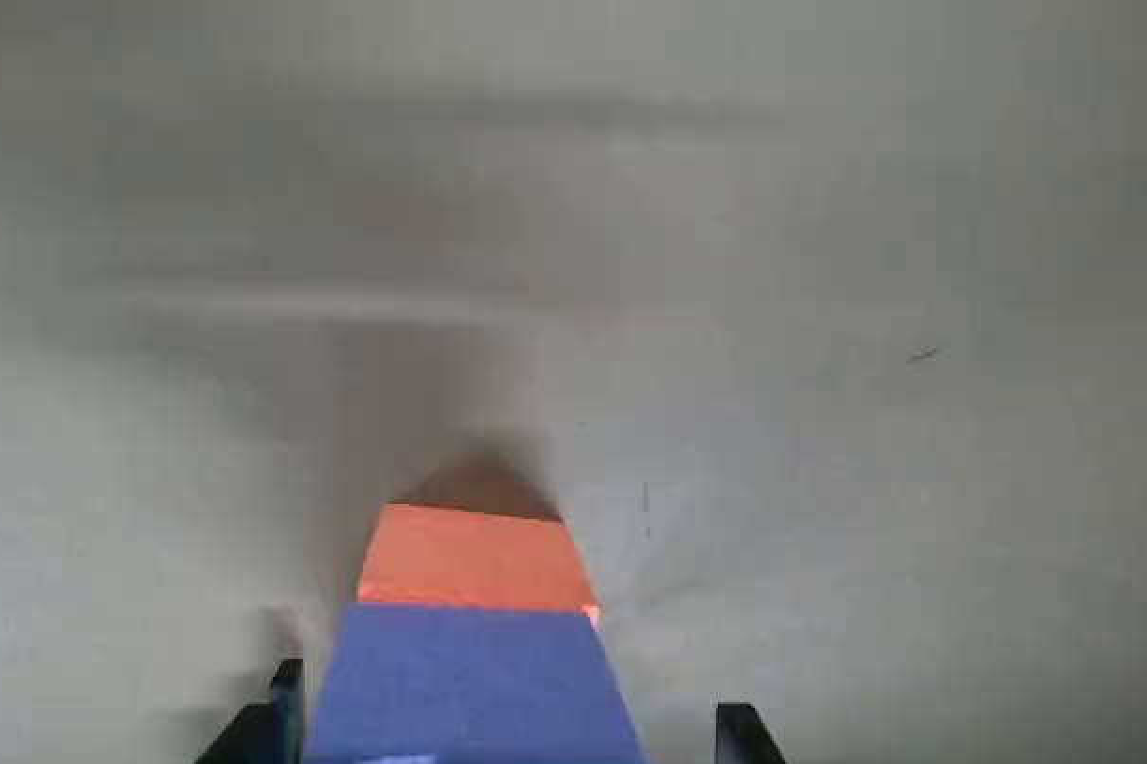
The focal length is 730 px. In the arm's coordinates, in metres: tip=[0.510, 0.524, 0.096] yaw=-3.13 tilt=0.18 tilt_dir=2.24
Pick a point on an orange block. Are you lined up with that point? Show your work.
Orange block: pixel (434, 556)
Where the gripper would land: (506, 709)
Error right in the picture: about -0.017 m
Error up in the picture: about 0.016 m
Picture right, in the arm's axes = (cos(yaw), sin(yaw)) = (cos(-3.13), sin(-3.13)) = (-1.000, -0.012)
Picture up, in the arm's axes = (-sin(yaw), cos(yaw)) = (0.012, -1.000)
Move = error right * picture right + error up * picture up = -0.017 * (-1.000, -0.012) + 0.016 * (0.012, -1.000) = (0.017, -0.016) m
Goal = tip + move = (0.510, 0.524) + (0.017, -0.016) = (0.527, 0.508) m
Length of the move = sqrt(0.017^2 + (-0.016)^2) = 0.023 m
Lined up (within 0.02 m)? 0.023 >= 0.02, so no
